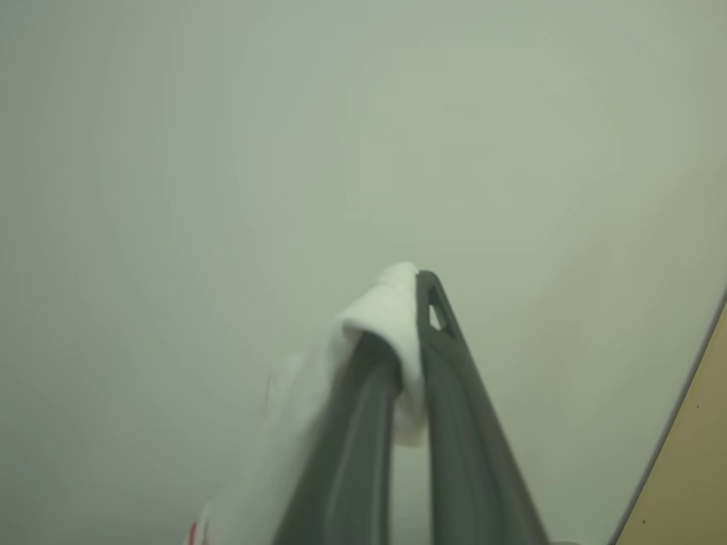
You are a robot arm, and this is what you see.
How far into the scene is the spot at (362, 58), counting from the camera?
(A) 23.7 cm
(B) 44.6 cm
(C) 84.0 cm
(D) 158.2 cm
B
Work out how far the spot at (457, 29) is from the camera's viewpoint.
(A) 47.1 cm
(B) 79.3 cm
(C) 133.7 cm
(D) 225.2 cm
A
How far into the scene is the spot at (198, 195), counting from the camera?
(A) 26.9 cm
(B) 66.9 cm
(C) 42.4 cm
C
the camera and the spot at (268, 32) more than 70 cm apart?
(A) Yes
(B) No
B
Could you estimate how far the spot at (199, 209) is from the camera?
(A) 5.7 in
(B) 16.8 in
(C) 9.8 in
B
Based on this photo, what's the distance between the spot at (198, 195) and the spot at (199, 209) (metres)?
0.014 m
